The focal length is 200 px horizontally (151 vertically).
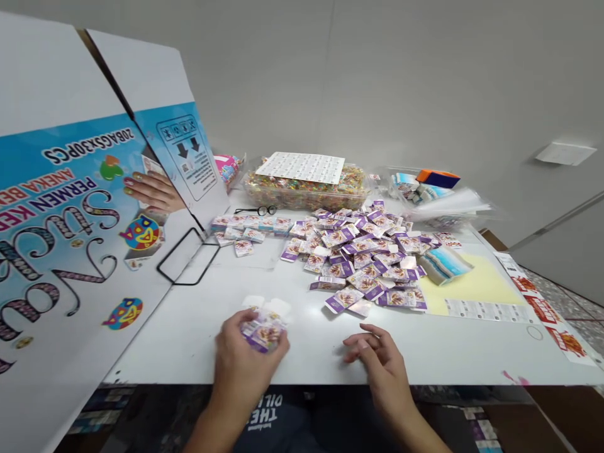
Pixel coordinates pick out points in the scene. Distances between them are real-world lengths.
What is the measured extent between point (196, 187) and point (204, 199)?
0.052 meters

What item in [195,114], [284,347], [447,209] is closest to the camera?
[284,347]

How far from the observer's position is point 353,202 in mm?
660

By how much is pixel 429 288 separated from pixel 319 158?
0.647 m

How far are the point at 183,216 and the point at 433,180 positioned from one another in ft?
2.788

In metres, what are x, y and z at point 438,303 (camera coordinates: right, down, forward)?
(0.317, 0.239, 0.423)

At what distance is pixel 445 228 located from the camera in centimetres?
64.9

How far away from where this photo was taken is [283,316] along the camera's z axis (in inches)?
13.82

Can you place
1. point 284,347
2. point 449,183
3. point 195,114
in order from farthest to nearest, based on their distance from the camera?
1. point 449,183
2. point 195,114
3. point 284,347

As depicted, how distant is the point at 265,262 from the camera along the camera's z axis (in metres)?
0.519

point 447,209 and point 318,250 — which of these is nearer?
point 318,250

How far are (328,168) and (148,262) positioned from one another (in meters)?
0.583

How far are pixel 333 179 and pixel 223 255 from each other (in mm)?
438

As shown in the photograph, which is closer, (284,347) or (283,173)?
(284,347)

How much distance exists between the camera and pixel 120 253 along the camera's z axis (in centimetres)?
33.7

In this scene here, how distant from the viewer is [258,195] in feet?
2.179

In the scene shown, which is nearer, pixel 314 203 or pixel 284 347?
pixel 284 347

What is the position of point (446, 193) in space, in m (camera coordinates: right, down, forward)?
(0.543, -0.168, 0.680)

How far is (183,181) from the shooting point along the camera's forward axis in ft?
1.511

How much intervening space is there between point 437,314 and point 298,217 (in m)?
0.508

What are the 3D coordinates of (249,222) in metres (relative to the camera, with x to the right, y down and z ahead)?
(-0.144, -0.015, 0.582)

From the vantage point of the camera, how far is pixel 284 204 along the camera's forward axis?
720 mm

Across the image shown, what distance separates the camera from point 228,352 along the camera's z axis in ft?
0.888
